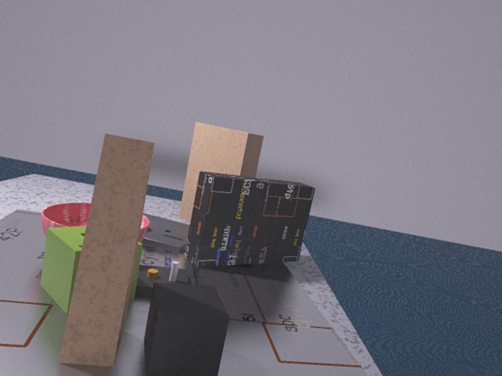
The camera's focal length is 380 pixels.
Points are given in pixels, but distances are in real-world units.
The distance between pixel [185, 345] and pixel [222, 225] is 10.4 in.
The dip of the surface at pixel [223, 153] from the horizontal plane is 90°.
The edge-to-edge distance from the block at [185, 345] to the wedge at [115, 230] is 0.8 in.
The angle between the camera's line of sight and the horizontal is 8°.
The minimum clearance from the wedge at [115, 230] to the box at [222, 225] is 7.6 in.
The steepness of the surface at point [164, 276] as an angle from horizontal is 0°.
